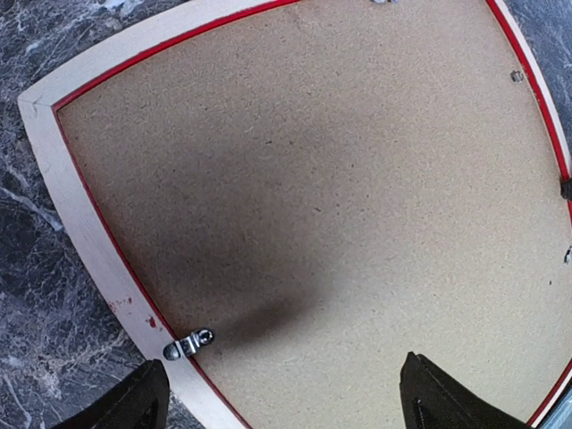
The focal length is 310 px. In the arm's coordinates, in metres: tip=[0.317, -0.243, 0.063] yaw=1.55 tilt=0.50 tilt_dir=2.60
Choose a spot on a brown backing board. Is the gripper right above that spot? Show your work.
Brown backing board: pixel (326, 189)
Going straight down, the gripper lands at: (262, 339)
Error right in the picture ≈ 0.030 m
Error up in the picture ≈ 0.066 m
Picture right, in the arm's axes = (cos(yaw), sin(yaw)) = (cos(1.55), sin(1.55)) = (0.021, 1.000)
Picture up, in the arm's axes = (-sin(yaw), cos(yaw)) = (-1.000, 0.021)
Move = error right * picture right + error up * picture up = 0.030 * (0.021, 1.000) + 0.066 * (-1.000, 0.021) = (-0.065, 0.031) m
Target = tip + move = (0.317, -0.243) + (-0.065, 0.031) = (0.252, -0.212) m
Length of the move = sqrt((-0.065)^2 + 0.031^2) = 0.072 m
Lined up (within 0.02 m)? 0.072 >= 0.02, so no
